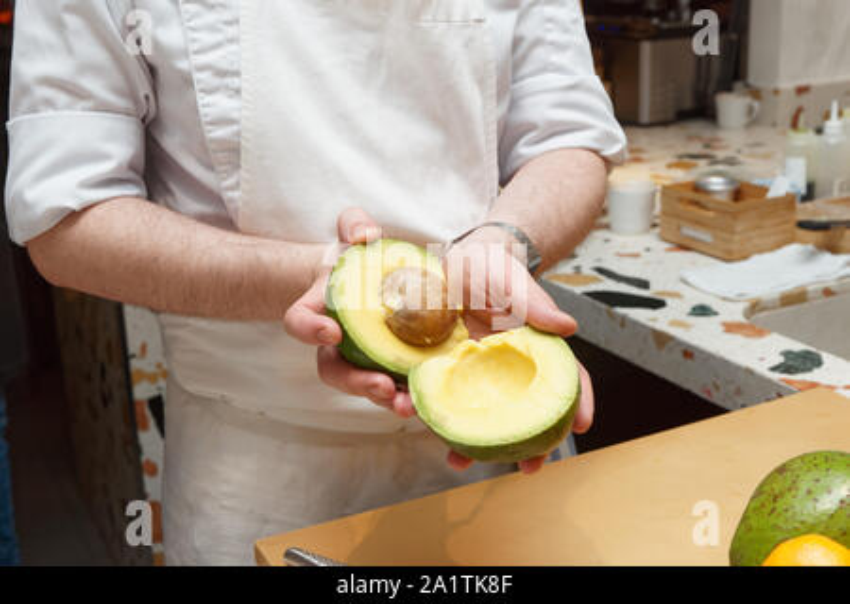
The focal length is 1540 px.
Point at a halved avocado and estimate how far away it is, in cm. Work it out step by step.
Location: (499, 395)
Opposite edges: (414, 404), (578, 385)
Apparent size = √((578 − 414)² + (404 − 385)²) = 165 px
Actual size ≈ 13.2 cm
Depth = focal length × actual size ÷ apparent size = 1540 × 13.2 ÷ 165 = 123.2 cm
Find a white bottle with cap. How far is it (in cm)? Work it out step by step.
Location: (801, 159)
Opposite edges: (799, 121), (803, 201)
Apparent size = √((803 − 799)² + (201 − 121)²) = 80 px
Actual size ≈ 11.8 cm
Depth = focal length × actual size ÷ apparent size = 1540 × 11.8 ÷ 80 = 227.2 cm
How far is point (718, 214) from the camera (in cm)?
201.4
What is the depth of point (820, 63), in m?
2.796
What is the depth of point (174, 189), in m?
1.461
